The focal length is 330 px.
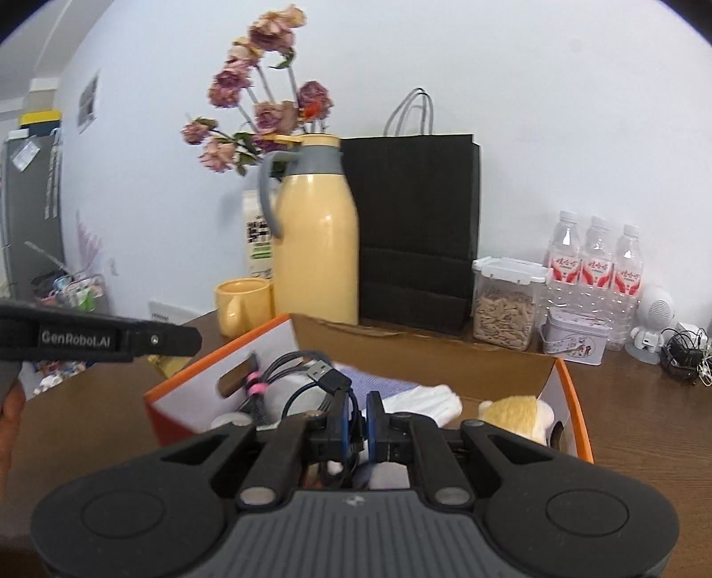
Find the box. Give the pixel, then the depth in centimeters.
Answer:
[575,409], 21.7 centimeters

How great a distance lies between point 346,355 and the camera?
404mm

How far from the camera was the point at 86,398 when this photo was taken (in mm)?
321

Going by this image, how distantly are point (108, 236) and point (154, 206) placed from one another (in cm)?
55.6

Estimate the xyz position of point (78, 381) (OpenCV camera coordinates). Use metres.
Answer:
(-0.412, 0.090, 0.354)

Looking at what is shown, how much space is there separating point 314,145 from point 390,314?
1.031 ft

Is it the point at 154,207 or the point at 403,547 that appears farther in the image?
the point at 154,207

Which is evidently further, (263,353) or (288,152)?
(288,152)

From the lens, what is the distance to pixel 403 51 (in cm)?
50.9

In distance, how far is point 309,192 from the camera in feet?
1.464

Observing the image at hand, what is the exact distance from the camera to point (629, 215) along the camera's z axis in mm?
426

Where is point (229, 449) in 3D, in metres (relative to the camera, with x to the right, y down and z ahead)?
(-0.031, 0.031, 0.072)

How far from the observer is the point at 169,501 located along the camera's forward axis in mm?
48

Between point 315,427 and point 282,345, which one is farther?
point 282,345

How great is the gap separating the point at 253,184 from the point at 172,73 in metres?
0.678

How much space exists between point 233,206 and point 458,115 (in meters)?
0.629

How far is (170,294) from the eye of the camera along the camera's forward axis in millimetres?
1110

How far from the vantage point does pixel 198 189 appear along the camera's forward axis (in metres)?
0.892

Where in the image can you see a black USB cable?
[317,371]
